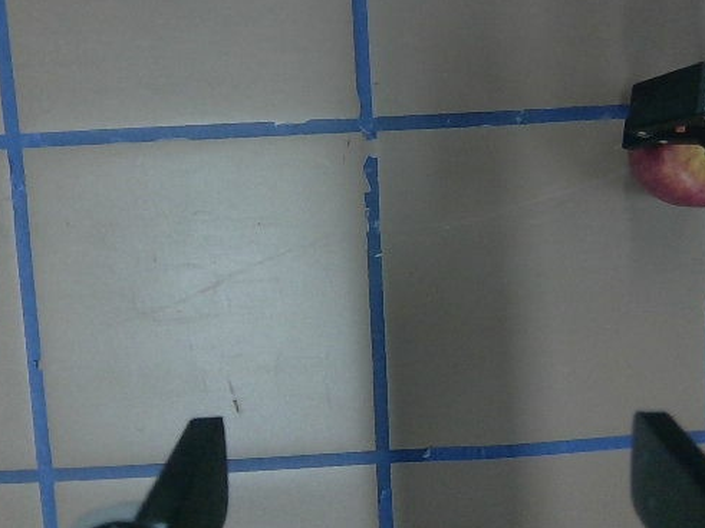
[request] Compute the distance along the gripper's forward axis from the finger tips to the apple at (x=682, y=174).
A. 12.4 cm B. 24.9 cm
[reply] B
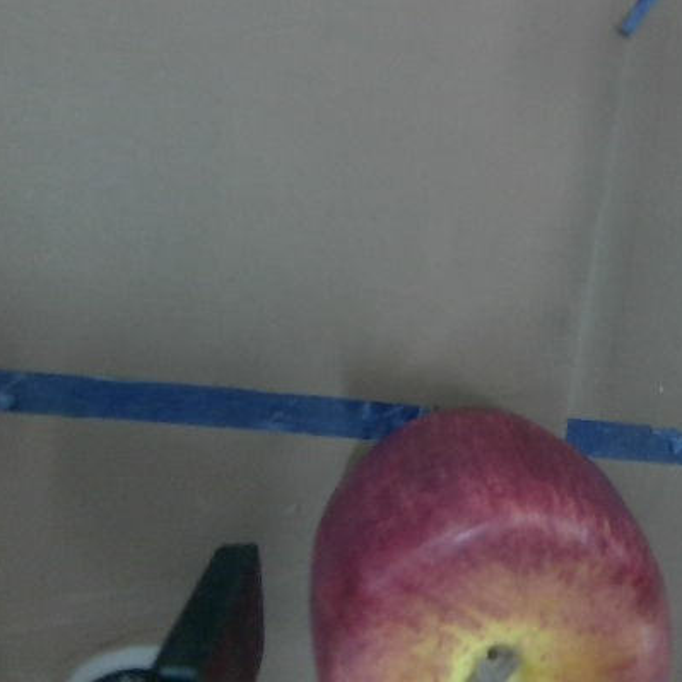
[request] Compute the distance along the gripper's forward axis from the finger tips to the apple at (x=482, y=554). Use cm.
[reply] 0.8 cm.
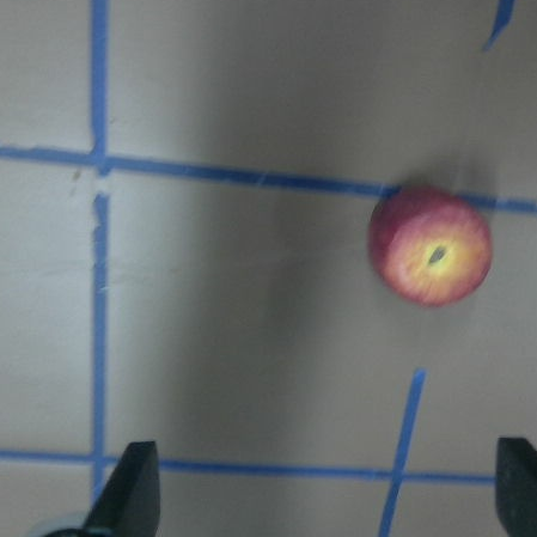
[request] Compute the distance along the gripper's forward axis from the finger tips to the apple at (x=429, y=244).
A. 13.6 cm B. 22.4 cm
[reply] B
